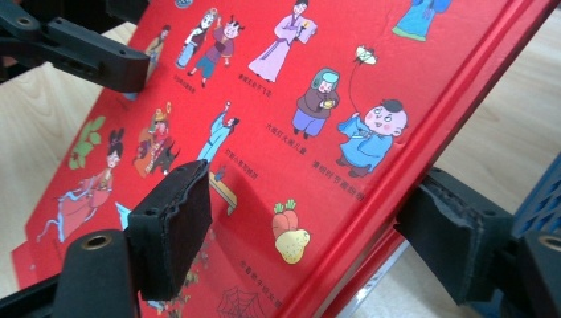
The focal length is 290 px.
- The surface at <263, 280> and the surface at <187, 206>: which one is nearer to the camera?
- the surface at <187, 206>
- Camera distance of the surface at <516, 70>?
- 26.5 cm
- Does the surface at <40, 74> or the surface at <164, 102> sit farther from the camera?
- the surface at <40, 74>
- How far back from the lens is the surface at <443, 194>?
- 7.2 cm
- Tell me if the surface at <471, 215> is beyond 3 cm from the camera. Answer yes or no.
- yes
